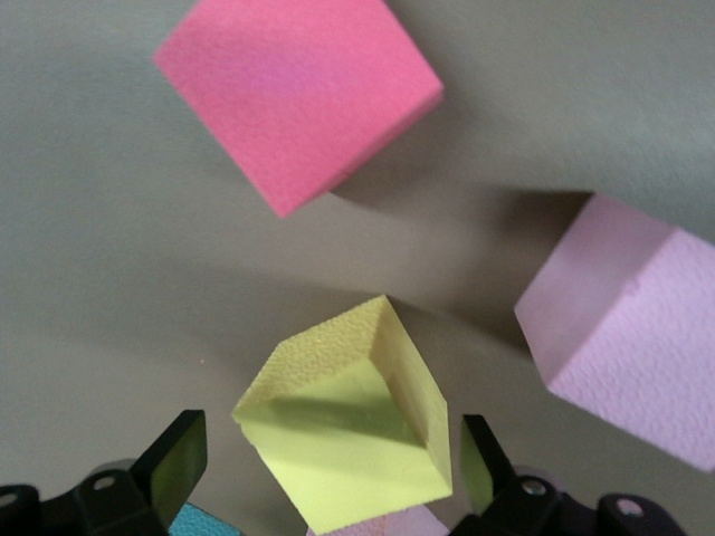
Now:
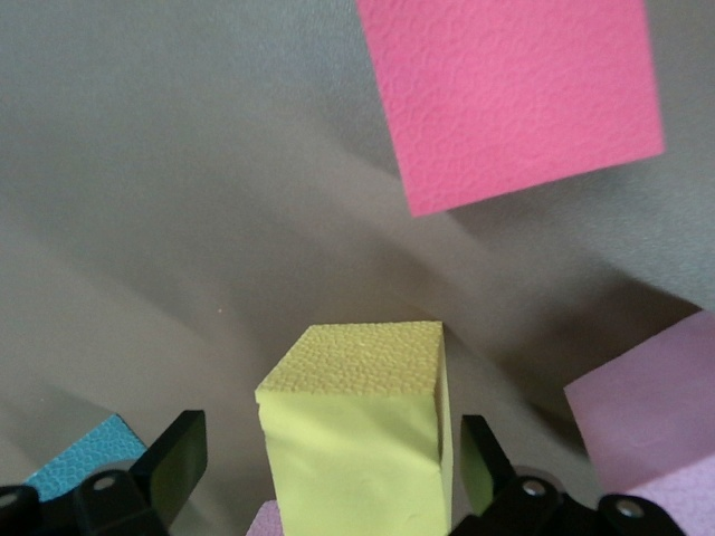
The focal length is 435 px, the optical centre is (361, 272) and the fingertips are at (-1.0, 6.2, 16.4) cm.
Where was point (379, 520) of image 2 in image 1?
[380, 484]
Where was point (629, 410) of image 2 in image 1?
[556, 304]
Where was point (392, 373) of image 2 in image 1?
[339, 354]
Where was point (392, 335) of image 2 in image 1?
[343, 323]
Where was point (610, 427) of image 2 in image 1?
[545, 325]
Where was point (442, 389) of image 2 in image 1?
[396, 351]
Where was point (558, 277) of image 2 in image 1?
[464, 215]
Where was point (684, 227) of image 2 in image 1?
[544, 130]
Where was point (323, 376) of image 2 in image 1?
[285, 380]
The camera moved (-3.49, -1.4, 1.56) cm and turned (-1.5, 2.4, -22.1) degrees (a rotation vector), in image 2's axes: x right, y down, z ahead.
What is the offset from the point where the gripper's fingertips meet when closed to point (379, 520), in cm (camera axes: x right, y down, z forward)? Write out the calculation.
In image 1: (380, 484)
Lens distortion: small
Without the rotation = (380, 484) rotated by (1.5, -2.4, 22.1) degrees = (284, 459)
Shift in x = 284 − 379 = -95 px
Pixels from centre = 284 − 361 = -77 px
Depth = (focal length × move right − pixels from centre × move ahead) / shift = (435 × (-3.49) − (-77) × 1.56) / (-95) = (-1518.15 − (-120.12)) / (-95) = -1398.03 / (-95) = 14.7 cm
Right of the camera = (x − centre x) × depth / focal length = (379 − 361) × 14.7 / 435 = 0.6 cm
Down from the camera = (y − centre y) × depth / focal length = (520 − 272) × 14.7 / 435 = 8.4 cm
Offset = (right, down, depth) − fingertips = (0.6, 8.4, 14.7) − (-1.0, 6.2, 16.4) = (1.6, 2.2, -1.7) cm
Between the fingers? no
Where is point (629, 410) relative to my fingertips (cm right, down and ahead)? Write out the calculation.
In image 1: (556, 304)
Lens distortion: small
Without the rotation = (556, 304) rotated by (1.5, -2.4, 22.1) degrees = (511, 359)
Shift in x = 511 − 629 = -118 px
Pixels from centre = 511 − 361 = 150 px
Depth = (focal length × move right − pixels from centre × move ahead) / shift = (435 × (-3.49) − 150 × 1.56) / (-118) = (-1518.15 − 234) / (-118) = -1752.15 / (-118) = 14.8 cm
Right of the camera ≈ 9.3 cm
Down from the camera ≈ 4.7 cm
Offset = (right, down, depth) − fingertips = (9.3, 4.7, 14.8) − (-1.0, 6.2, 16.4) = (10.3, -1.5, -1.6) cm
Between the fingers? no
